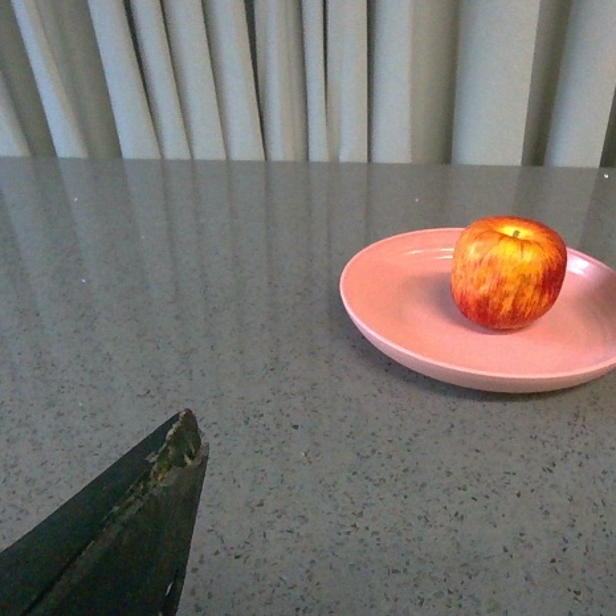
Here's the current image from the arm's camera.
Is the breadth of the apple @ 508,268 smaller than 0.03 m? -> No
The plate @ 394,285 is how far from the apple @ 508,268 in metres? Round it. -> 0.10 m
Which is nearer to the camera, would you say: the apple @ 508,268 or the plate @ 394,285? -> The apple
